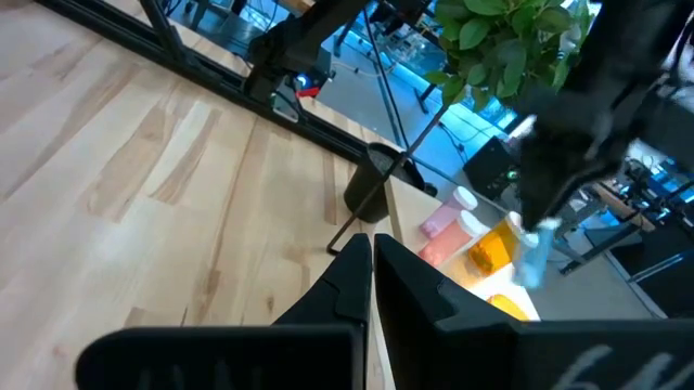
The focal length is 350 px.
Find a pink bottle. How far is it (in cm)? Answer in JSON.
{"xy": [461, 200], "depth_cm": 34.9}
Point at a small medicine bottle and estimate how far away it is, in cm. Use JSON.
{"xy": [492, 252], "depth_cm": 38.9}
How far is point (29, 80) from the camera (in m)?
0.411
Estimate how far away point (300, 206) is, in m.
0.535
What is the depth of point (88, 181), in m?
0.366
